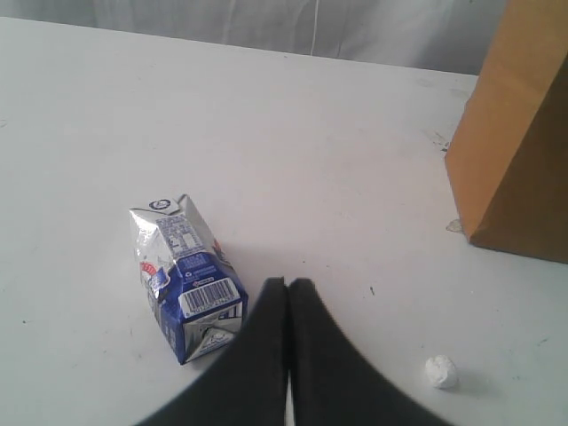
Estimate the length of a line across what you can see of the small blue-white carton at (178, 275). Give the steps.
Real size ≈ 5.1 cm
Edges: (146, 292), (223, 254)
Apparent size = √((223 - 146)² + (292 - 254)²) = 86 px
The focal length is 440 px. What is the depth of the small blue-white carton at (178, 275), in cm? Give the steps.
Depth = focal length × real size / apparent size = 440 × 5.1 / 86 = 26.1 cm
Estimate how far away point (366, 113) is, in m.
0.57
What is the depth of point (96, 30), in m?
0.69
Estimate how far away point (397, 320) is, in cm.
30.6
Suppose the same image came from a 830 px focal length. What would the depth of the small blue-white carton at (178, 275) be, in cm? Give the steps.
Depth = focal length × real size / apparent size = 830 × 5.1 / 86 = 49.2 cm
